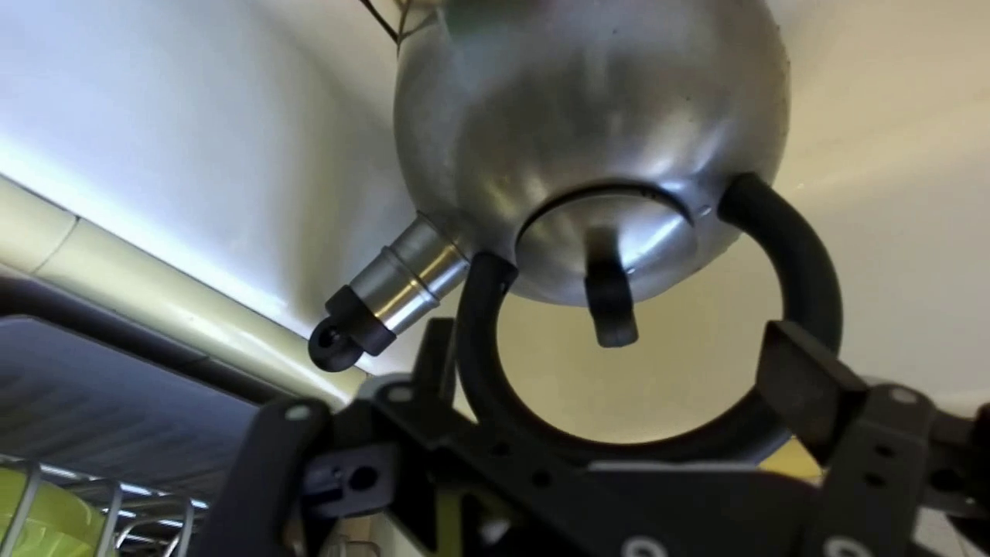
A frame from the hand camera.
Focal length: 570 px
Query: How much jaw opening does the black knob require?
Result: 0.7 inches or so.
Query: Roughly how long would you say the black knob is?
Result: It measures roughly 1.4 inches.
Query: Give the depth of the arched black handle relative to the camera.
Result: The arched black handle sits about 7.6 inches away.
